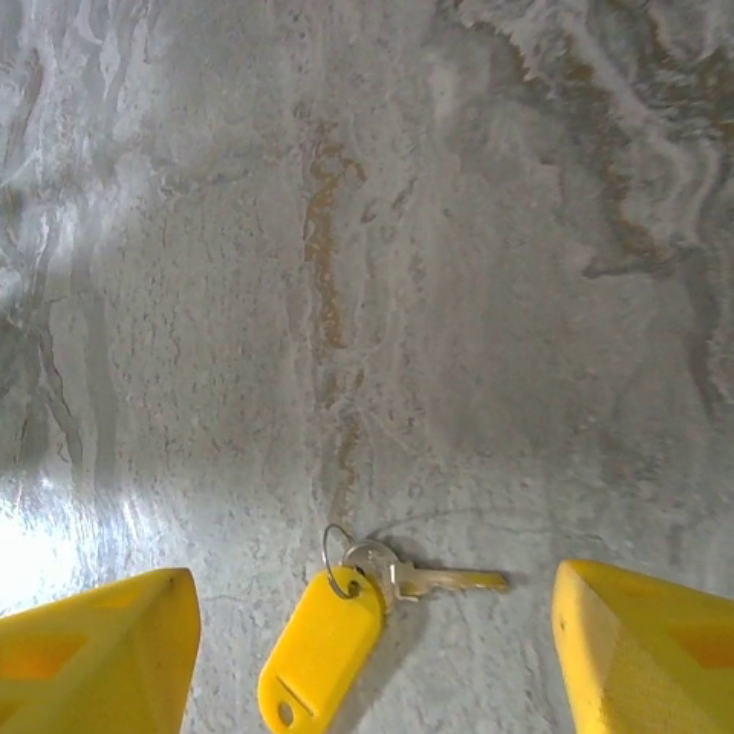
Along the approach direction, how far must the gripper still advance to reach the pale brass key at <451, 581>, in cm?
3.4 centimeters

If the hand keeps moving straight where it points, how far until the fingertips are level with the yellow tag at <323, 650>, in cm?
3.3 centimeters

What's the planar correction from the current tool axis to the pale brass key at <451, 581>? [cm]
right by 1.8 centimeters, down by 3.2 centimeters

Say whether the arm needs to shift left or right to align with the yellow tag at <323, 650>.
left

